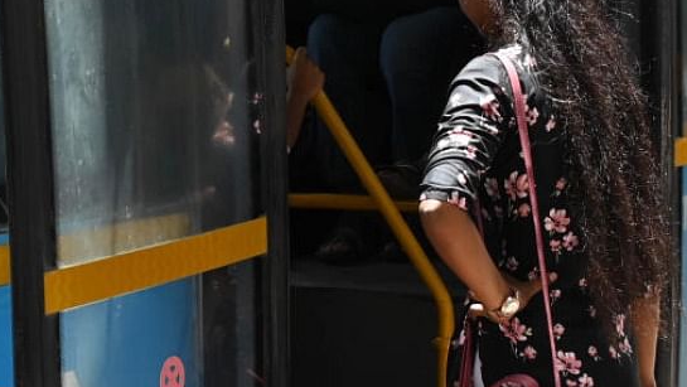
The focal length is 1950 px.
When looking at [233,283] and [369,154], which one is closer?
[233,283]

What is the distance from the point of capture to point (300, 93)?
3.61 meters

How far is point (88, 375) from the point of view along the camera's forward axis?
9.33 ft

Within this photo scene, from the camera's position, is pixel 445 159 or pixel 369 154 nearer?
pixel 445 159

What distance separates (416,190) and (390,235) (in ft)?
0.85

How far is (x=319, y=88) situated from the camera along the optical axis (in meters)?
3.73

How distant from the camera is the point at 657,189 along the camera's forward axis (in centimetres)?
359

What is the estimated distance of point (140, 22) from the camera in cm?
294

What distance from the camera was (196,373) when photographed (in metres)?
3.10

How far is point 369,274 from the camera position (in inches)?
188

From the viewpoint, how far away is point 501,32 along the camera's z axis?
3.43m

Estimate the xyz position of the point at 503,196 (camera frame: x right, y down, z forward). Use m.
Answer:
(0.28, 0.00, 3.43)

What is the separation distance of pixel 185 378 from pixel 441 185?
0.53 meters

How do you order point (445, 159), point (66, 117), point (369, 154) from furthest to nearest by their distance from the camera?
point (369, 154), point (445, 159), point (66, 117)

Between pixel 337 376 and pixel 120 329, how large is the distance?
5.60ft

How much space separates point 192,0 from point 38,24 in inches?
20.1

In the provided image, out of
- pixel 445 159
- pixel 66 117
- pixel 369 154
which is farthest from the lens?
pixel 369 154

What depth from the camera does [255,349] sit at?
320cm

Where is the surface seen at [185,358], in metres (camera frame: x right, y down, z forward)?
(-0.24, 0.26, 3.08)

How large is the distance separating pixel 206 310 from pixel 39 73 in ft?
2.14

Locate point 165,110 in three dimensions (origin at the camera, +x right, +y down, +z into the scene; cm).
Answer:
(-27, -13, 300)

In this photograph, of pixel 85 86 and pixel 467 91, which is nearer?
pixel 85 86

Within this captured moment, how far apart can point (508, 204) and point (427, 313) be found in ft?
3.40
